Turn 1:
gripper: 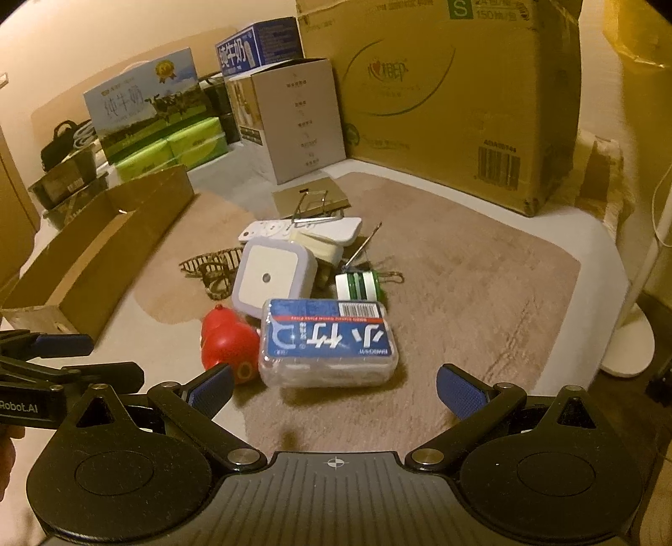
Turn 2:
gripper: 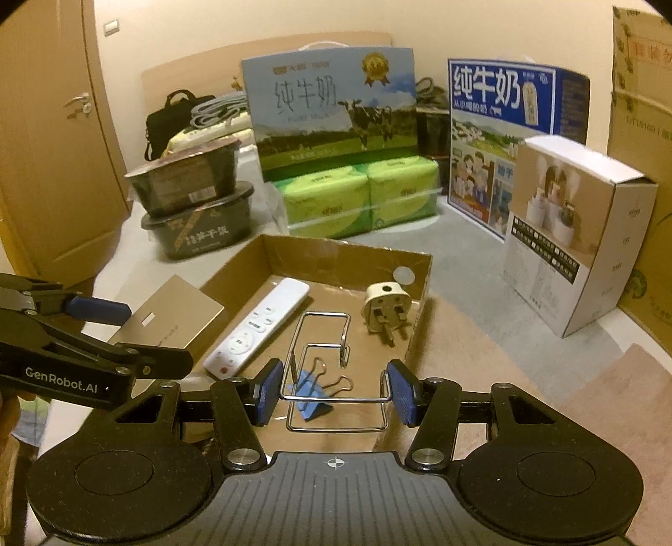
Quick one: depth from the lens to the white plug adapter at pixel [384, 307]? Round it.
12 inches

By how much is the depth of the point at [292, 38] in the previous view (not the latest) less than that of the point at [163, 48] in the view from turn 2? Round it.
21 inches

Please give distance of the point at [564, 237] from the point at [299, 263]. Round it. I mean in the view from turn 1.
11 inches

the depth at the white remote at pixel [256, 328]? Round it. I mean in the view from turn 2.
13 inches

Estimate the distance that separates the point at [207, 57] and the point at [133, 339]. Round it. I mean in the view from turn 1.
75 inches

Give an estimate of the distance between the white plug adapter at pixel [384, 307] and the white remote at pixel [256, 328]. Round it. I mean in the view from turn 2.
5 inches

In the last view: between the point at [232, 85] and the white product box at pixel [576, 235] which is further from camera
The point at [232, 85]

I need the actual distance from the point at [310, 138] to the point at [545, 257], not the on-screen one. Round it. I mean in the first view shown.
15 inches

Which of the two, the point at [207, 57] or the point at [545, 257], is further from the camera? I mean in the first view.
The point at [207, 57]

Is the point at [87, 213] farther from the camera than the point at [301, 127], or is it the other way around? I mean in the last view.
The point at [87, 213]

